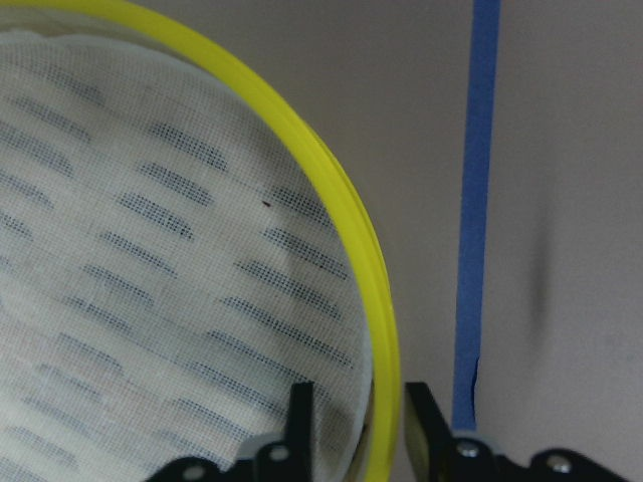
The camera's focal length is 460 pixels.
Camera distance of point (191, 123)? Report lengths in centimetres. 15.9 cm.
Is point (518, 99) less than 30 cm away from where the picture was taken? Yes.
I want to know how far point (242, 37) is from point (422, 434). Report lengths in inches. 6.1 in.
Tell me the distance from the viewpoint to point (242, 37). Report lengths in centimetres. 18.1 cm.
